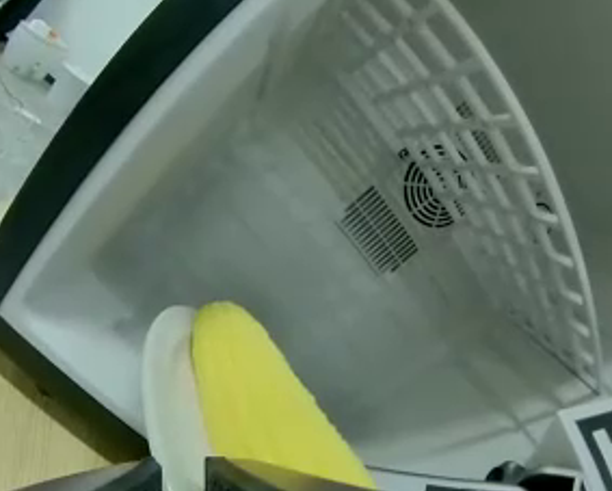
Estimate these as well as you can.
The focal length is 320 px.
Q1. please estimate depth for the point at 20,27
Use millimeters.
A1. 2165mm

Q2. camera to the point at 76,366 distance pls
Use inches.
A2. 5.0in

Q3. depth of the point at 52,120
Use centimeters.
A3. 226.9cm

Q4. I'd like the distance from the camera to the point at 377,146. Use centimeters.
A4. 34.0cm

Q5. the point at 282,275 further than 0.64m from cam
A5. no

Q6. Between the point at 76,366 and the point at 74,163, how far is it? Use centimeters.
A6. 10.2cm

